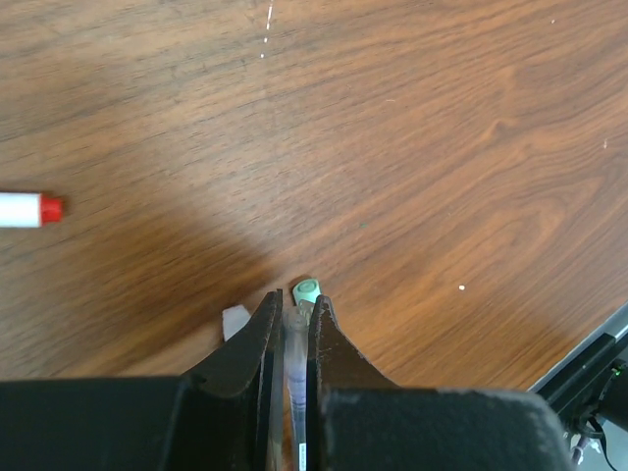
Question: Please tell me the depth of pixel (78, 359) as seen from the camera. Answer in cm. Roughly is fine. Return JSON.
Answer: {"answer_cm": 14}

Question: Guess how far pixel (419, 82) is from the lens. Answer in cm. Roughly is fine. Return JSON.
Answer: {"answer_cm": 18}

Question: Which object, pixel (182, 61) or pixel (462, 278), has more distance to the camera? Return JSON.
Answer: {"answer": "pixel (462, 278)"}

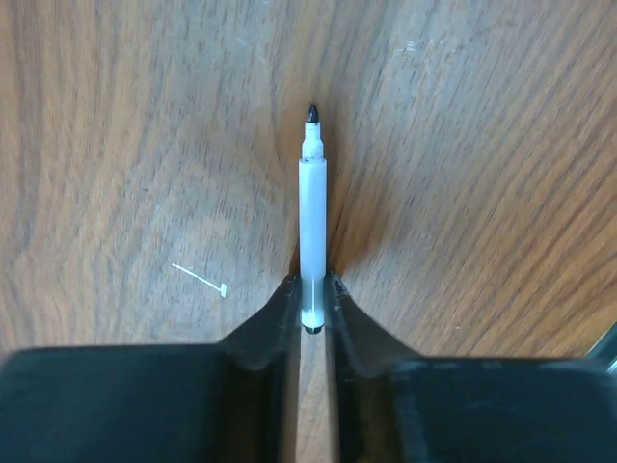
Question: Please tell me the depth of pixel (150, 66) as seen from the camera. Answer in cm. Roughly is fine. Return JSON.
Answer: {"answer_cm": 12}

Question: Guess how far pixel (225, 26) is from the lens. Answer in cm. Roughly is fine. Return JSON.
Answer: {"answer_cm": 11}

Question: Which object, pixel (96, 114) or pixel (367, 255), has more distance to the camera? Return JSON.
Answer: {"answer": "pixel (367, 255)"}

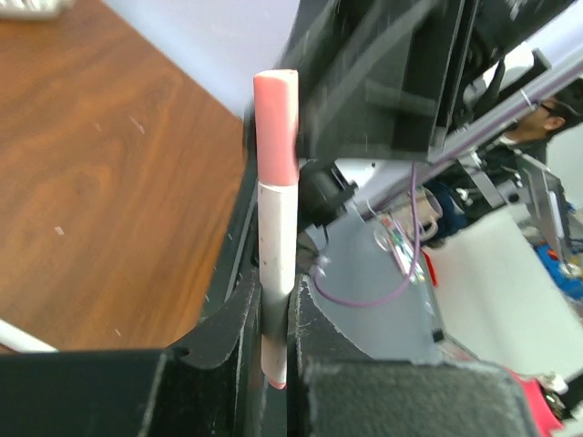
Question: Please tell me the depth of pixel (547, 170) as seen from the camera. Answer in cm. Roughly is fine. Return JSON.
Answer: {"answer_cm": 60}

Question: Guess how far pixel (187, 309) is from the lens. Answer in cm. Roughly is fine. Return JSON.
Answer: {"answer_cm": 39}

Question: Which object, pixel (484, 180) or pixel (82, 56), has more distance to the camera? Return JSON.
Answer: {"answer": "pixel (484, 180)"}

